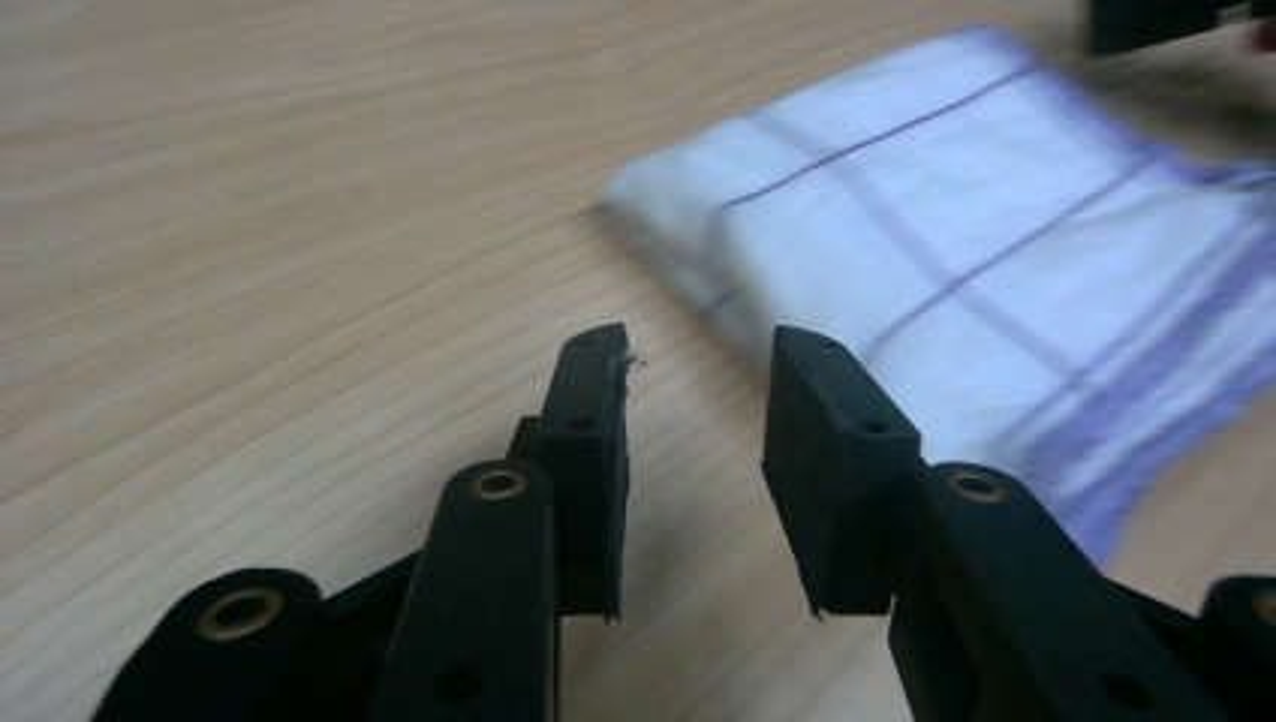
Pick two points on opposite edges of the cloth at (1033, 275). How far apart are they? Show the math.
Actual size ≈ 14.2 cm
Endpoints: (754, 112), (1248, 401)
Apparent size = √((1248 - 754)² + (401 - 112)²) = 572 px
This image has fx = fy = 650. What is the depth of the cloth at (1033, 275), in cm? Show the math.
Depth = focal length × actual size / apparent size = 650 × 14.2 / 572 = 16.1 cm
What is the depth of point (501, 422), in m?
0.14
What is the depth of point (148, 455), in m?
0.12
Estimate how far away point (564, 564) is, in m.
0.08
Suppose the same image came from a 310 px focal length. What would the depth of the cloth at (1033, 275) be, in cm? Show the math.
Depth = focal length × actual size / apparent size = 310 × 14.2 / 572 = 7.7 cm
